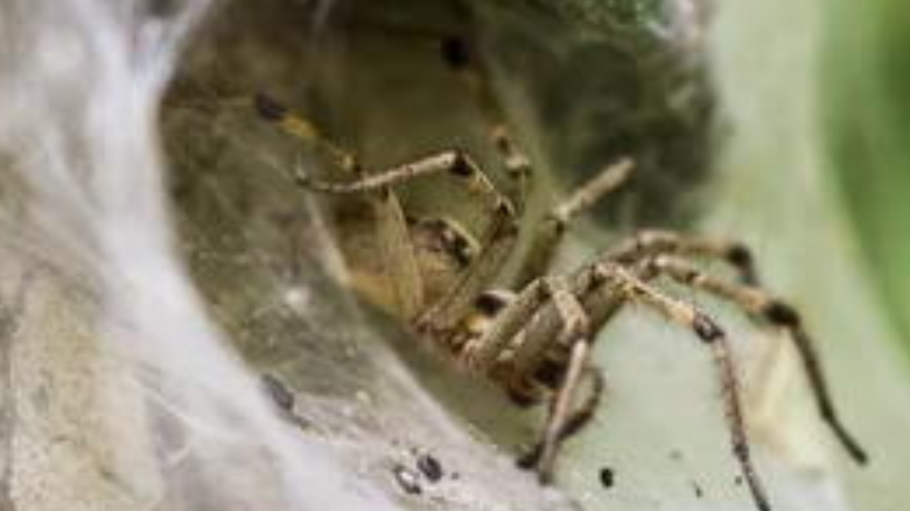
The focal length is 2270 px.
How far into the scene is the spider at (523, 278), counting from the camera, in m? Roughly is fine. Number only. 0.11
